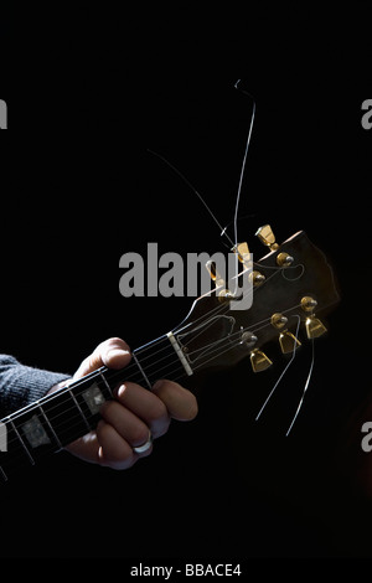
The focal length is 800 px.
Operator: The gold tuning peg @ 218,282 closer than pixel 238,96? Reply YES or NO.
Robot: YES
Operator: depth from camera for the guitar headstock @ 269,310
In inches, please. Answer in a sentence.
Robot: From where the picture was taken, the guitar headstock @ 269,310 is about 27.5 inches away.
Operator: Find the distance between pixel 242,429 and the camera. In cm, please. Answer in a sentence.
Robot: Pixel 242,429 sits 92.3 centimeters from the camera.
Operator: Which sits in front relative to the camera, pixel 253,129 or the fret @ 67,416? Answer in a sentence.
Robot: Of pixel 253,129 and the fret @ 67,416, the one in front from the camera's view is the fret @ 67,416.
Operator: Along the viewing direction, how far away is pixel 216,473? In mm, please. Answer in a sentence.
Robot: The camera sees pixel 216,473 at a depth of 927 millimeters.
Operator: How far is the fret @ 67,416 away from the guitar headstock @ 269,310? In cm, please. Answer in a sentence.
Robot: The real-world distance between the fret @ 67,416 and the guitar headstock @ 269,310 is approximately 20.4 centimeters.
